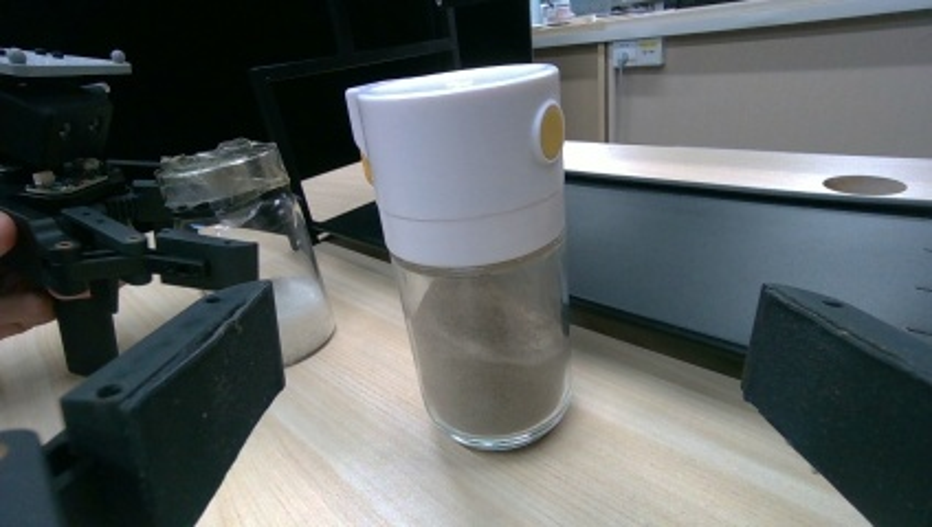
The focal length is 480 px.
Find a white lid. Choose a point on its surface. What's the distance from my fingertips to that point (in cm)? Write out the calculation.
Where the fingertips would meet: at (503, 291), depth ≈ 11.2 cm
White lid: at (458, 130), depth ≈ 12.7 cm
Ahead = object depth - fingertip depth = 12.7 - 11.2 = 1.5 cm
Right of the fingertips ≈ -1.1 cm
Down from the fingertips ≈ -4.2 cm
Straight-line distance = sqrt(ahead^2 + right^2 + down^2) = sqrt(1.5^2 + (-1.1)^2 + (-4.2)^2) = 4.6 cm
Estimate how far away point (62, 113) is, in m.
0.235
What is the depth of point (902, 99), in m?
1.203
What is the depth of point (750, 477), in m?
0.166
